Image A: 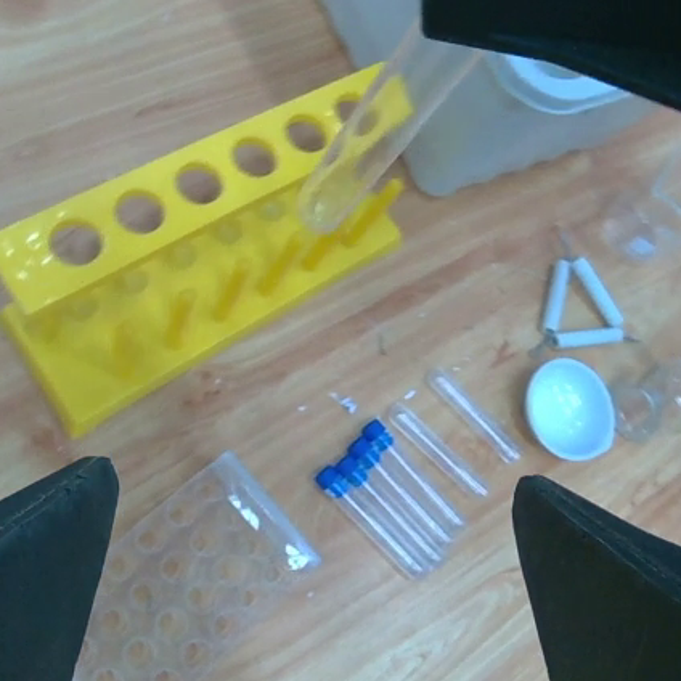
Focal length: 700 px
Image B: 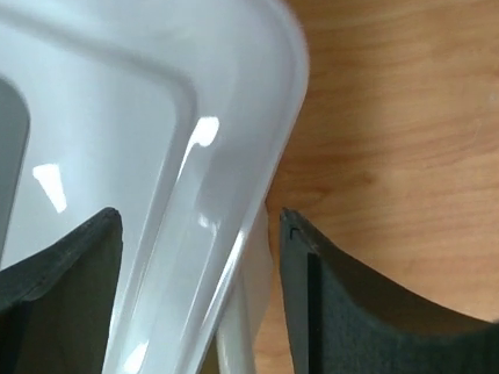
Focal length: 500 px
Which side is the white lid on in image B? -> Left.
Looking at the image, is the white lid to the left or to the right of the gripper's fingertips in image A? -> Right.
